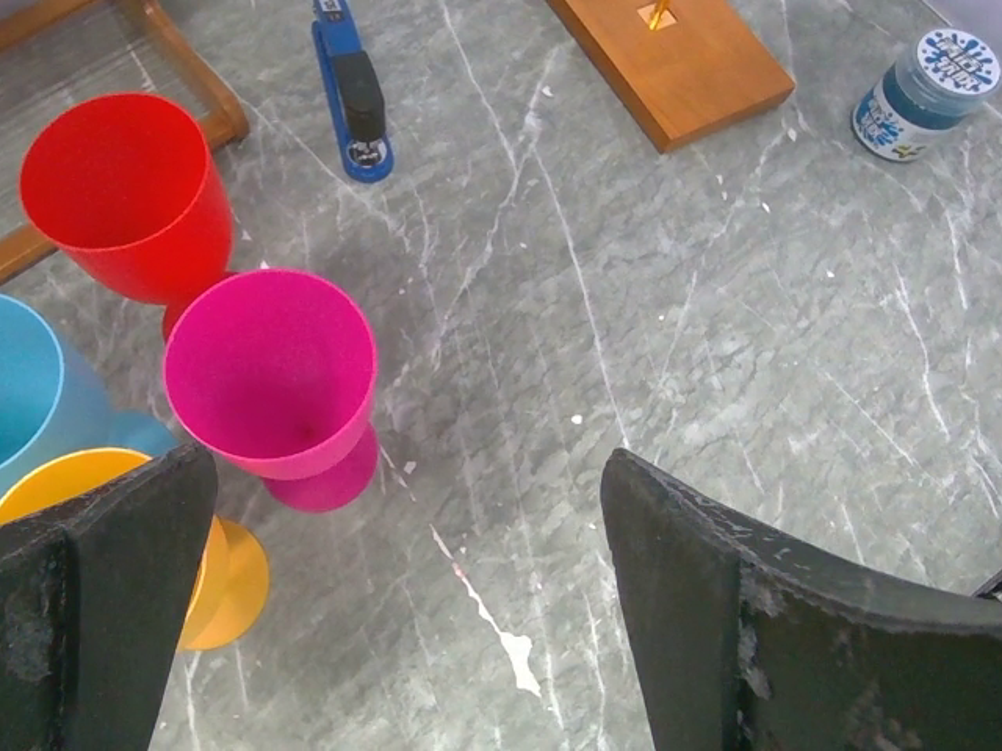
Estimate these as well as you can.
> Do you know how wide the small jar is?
61mm
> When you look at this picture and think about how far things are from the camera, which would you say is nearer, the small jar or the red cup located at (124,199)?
the red cup
